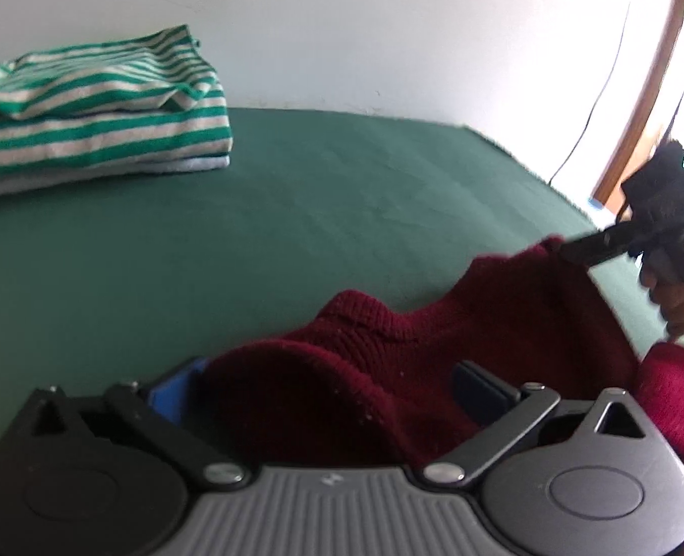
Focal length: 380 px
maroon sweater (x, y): (x=499, y=320)
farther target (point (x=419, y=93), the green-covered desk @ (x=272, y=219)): point (x=419, y=93)
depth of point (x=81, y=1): 23 cm
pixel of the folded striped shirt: (x=81, y=108)
